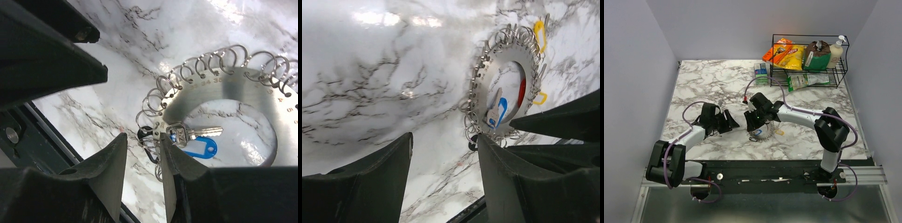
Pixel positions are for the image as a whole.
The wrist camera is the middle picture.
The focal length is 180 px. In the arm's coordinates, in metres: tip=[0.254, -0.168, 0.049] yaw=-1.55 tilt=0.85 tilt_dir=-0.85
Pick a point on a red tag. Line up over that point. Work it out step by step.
Red tag: at (522, 92)
Spot straight below the gripper: (420, 122)
Error right in the picture: about 0.177 m
Error up in the picture: about 0.001 m
Picture right, in the arm's axes = (cos(yaw), sin(yaw)) = (cos(-1.55), sin(-1.55)) = (0.021, -1.000)
Picture up, in the arm's axes = (-sin(yaw), cos(yaw)) = (1.000, 0.021)
Move = error right * picture right + error up * picture up = 0.177 * (0.021, -1.000) + 0.001 * (1.000, 0.021) = (0.005, -0.177) m
New position = tip + move = (0.254, -0.168) + (0.005, -0.177) = (0.259, -0.345) m
Distance to move = sqrt(0.005^2 + (-0.177)^2) = 0.177 m
Already lined up (within 0.02 m)? 0.177 >= 0.02, so no
